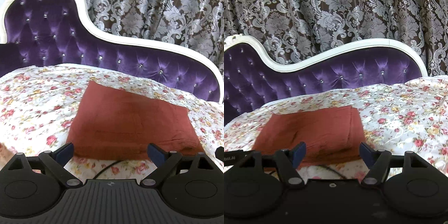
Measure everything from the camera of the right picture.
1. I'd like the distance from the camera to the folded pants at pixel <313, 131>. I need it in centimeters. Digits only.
31.6
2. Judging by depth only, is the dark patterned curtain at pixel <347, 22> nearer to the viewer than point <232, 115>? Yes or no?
yes
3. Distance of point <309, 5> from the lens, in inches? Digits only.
17.9
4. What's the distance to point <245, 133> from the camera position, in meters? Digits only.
0.448
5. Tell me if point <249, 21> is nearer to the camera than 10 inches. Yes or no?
no
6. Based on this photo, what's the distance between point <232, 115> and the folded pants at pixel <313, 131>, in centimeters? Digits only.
69.2
